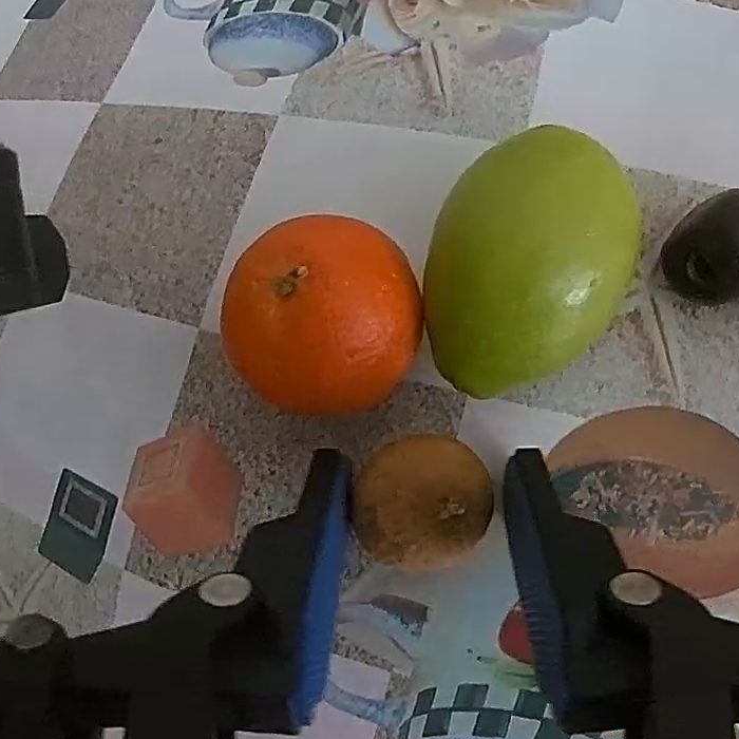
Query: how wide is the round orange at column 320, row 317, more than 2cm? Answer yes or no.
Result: yes
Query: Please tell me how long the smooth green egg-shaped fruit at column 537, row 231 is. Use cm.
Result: approximately 5.3cm
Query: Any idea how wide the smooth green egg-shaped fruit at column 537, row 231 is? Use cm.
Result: approximately 3.7cm
